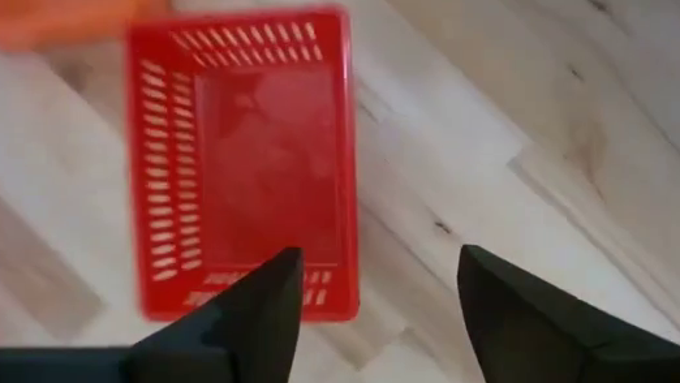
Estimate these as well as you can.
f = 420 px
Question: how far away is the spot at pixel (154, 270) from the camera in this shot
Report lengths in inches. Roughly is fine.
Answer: 9 in

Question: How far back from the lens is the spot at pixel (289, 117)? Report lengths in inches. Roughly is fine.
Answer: 10 in

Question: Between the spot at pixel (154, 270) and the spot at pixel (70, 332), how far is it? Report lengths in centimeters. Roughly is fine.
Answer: 12 cm

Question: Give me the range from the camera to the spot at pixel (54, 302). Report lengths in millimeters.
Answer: 286 mm

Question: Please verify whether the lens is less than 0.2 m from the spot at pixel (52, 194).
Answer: no

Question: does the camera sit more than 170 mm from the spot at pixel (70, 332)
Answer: yes

